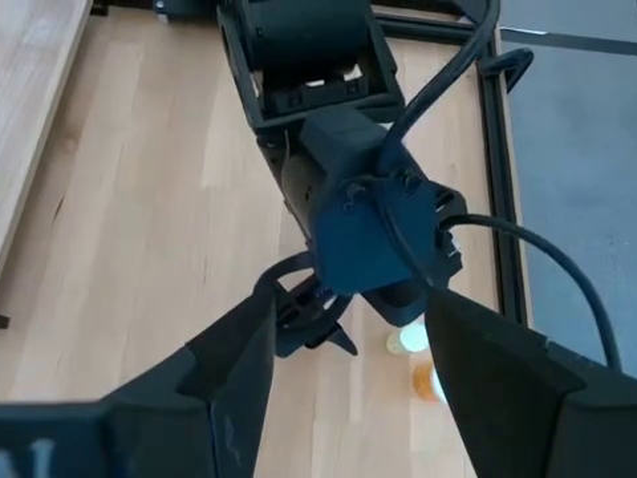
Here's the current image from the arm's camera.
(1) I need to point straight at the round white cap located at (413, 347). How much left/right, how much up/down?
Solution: Right: 3in, then down: 7in.
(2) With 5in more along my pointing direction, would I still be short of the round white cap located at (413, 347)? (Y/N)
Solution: Y.
